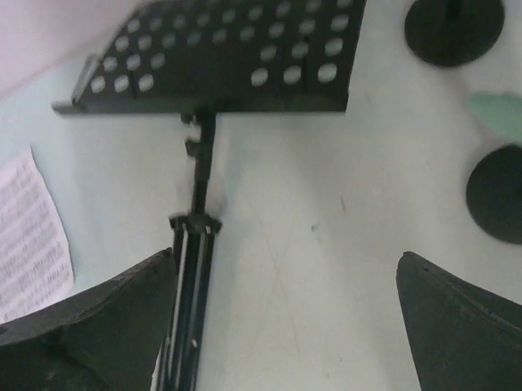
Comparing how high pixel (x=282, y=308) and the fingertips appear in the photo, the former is lower.
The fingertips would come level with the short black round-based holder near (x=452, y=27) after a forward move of 0.379 metres.
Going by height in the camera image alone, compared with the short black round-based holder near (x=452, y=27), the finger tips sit lower.
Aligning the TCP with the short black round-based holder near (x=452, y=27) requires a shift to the right.
